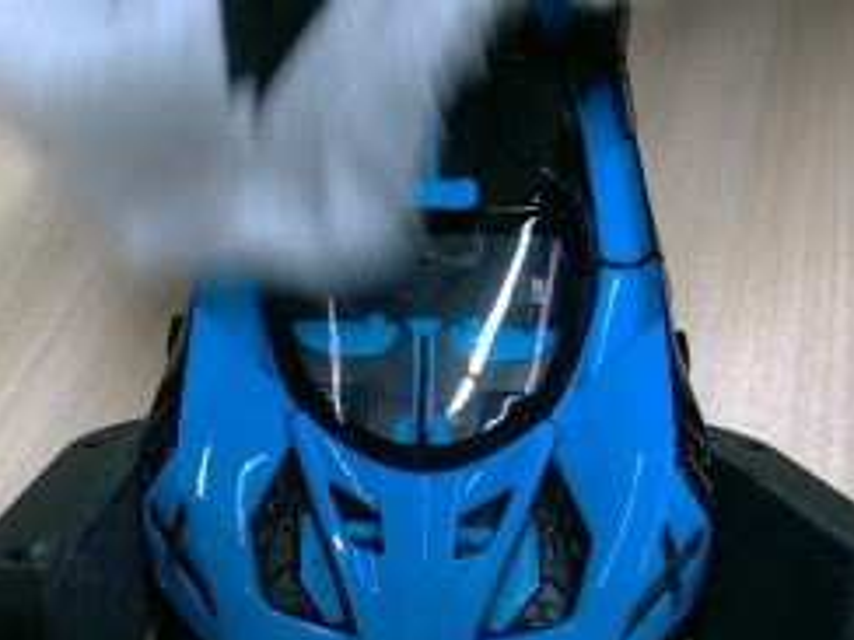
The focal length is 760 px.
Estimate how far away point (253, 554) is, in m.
0.077
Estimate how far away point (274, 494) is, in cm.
8.0
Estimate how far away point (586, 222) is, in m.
0.088
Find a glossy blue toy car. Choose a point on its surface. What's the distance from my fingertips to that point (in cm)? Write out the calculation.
Where the fingertips would meet: at (407, 470), depth ≈ 11.4 cm
Glossy blue toy car: at (428, 452), depth ≈ 8.0 cm
Ahead = object depth - fingertip depth = 8.0 - 11.4 = -3.4 cm
Right of the fingertips ≈ -0.1 cm
Down from the fingertips ≈ -0.4 cm
Distance = √(ahead² + right² + down²) = √((-3.4)² + (-0.1)² + (-0.4)²) = 3.4 cm
